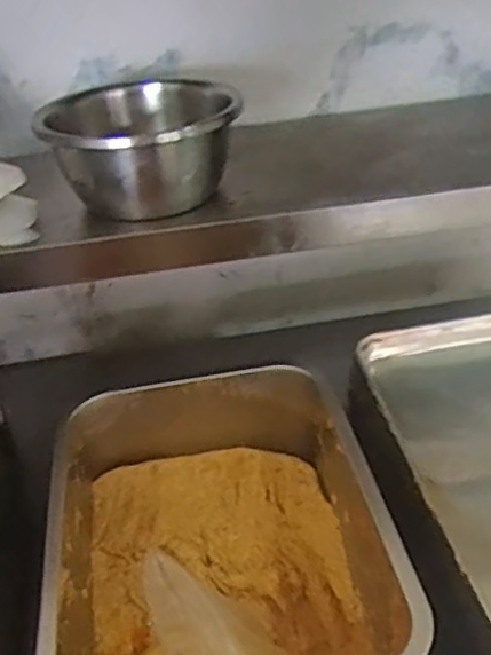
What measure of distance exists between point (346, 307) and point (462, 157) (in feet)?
1.223

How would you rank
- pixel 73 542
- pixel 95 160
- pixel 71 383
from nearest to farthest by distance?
pixel 73 542, pixel 95 160, pixel 71 383

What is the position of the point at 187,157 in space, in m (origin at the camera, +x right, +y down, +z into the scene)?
(-0.054, -0.157, 0.661)

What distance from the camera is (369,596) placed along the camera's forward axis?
0.575m

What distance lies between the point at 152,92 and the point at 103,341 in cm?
41.6

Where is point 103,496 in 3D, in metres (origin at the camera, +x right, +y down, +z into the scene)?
(-0.142, 0.169, 0.696)

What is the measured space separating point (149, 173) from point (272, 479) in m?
0.323

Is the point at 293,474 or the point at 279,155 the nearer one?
the point at 293,474

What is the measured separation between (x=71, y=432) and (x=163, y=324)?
14.97 inches

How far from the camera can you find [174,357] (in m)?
1.080

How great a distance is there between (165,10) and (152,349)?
494 millimetres

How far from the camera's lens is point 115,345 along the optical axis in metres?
1.049

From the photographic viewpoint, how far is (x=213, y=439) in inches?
28.96

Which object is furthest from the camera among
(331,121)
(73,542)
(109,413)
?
(331,121)

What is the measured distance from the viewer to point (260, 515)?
0.694 meters

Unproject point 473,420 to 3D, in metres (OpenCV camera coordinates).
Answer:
(0.225, 0.092, 0.691)

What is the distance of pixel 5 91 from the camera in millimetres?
889

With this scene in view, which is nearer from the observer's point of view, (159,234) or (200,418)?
(159,234)

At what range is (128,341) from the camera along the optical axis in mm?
1053

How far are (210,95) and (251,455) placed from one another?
1.185 ft

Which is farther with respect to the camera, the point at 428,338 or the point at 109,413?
the point at 428,338

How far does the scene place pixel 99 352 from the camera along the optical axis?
3.430 feet

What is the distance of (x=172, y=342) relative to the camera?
3.510 ft
